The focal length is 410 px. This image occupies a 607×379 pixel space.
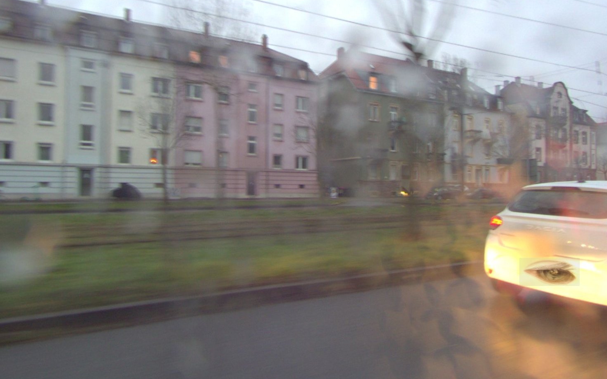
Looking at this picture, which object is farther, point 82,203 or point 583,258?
point 82,203

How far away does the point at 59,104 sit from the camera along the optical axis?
104 feet

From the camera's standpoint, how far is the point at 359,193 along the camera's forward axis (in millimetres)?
48082

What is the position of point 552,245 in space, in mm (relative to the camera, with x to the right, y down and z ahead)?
(2457, 528, 4202)

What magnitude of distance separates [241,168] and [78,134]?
1469 centimetres

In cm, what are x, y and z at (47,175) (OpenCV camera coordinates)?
(-2048, -106, 3144)

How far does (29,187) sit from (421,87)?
3315cm

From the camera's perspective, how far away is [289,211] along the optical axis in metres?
17.1

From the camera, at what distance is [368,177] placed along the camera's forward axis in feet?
160

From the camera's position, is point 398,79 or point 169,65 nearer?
point 169,65

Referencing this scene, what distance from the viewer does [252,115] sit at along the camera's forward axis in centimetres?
4053

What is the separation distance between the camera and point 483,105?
59625 millimetres

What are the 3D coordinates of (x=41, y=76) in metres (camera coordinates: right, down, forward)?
(-23.48, -9.73, 34.81)

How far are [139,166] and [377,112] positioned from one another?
28.4m

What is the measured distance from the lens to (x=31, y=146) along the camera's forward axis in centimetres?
3085

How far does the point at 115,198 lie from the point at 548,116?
113ft

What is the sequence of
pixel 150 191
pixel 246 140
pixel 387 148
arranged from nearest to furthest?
pixel 150 191
pixel 246 140
pixel 387 148

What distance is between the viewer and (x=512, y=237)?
4.52 m

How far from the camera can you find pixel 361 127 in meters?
48.3

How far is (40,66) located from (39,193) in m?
9.77

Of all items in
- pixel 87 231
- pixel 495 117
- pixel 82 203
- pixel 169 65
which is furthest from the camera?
pixel 495 117

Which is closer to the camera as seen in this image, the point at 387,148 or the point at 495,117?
the point at 387,148

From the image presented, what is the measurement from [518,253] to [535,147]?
238ft
